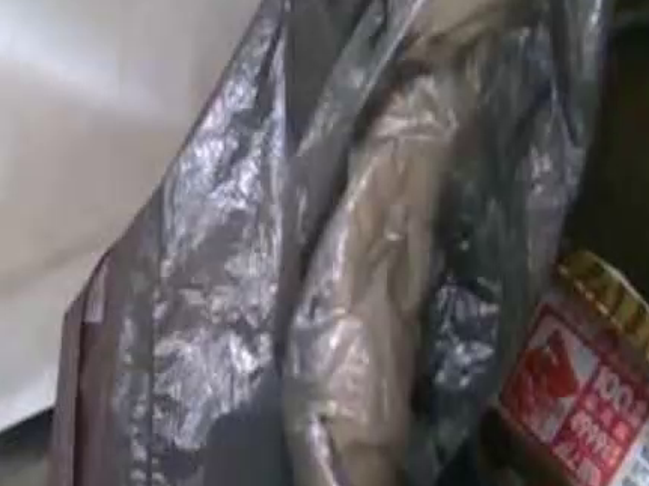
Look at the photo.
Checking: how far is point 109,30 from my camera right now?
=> about 18.6 cm
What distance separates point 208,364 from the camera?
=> about 12.6 cm
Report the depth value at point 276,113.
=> about 13.8 cm
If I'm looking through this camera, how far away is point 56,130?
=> about 19.7 cm
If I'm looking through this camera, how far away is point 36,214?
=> about 21.4 cm
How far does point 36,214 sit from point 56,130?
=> about 2.7 cm
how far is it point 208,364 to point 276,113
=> about 3.7 cm
